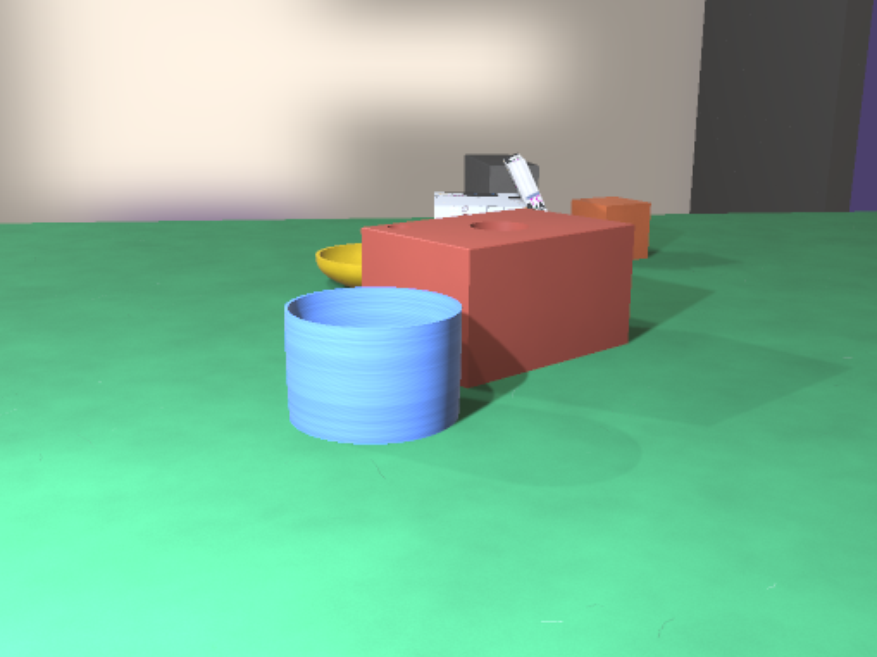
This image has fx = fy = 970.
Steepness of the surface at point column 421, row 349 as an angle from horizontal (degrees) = 90
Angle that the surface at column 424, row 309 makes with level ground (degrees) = 90
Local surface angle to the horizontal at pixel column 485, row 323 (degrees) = 90
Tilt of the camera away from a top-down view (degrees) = 75
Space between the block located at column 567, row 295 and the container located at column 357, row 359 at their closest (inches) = 0.7
